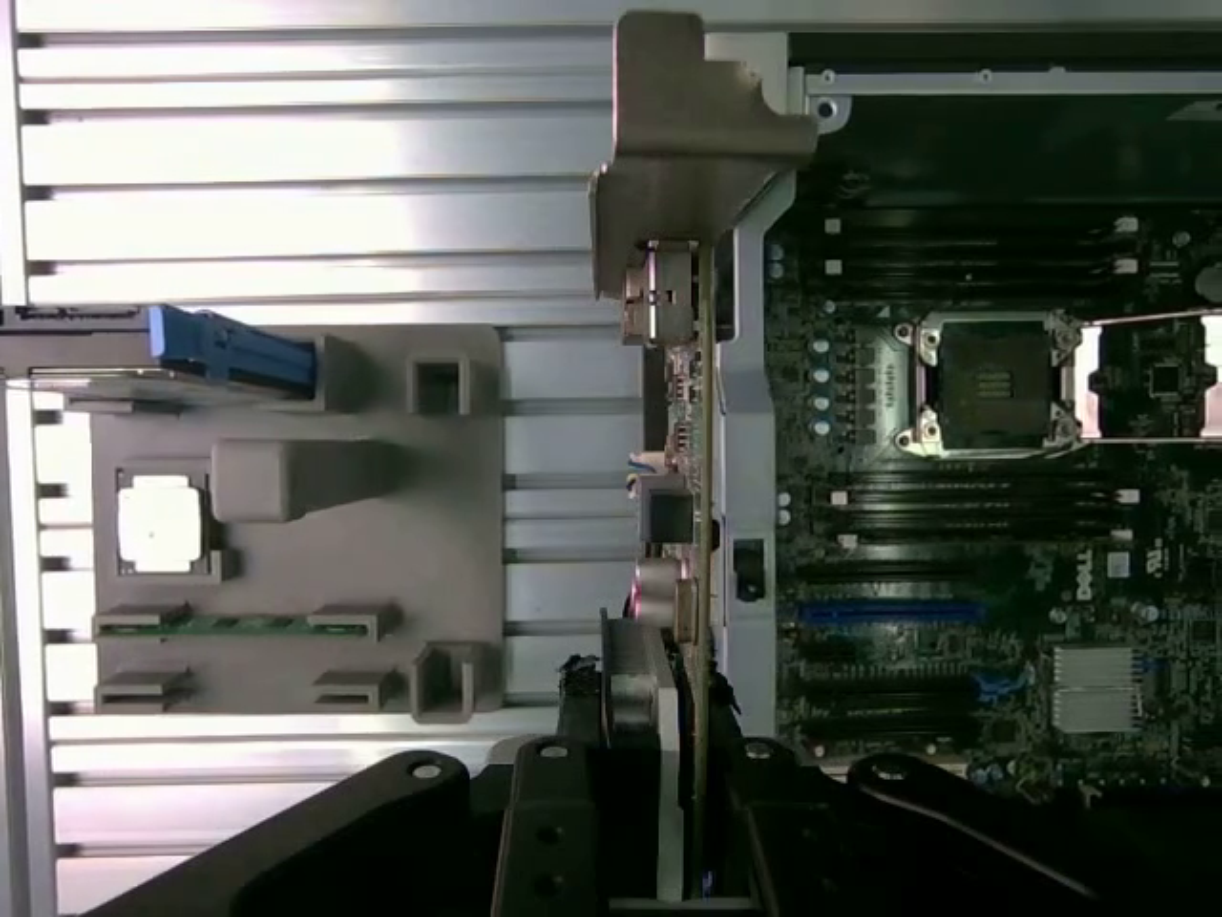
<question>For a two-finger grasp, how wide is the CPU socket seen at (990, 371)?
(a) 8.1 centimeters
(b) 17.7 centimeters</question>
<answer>(a)</answer>
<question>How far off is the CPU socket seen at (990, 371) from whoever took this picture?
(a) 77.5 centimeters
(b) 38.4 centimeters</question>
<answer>(b)</answer>
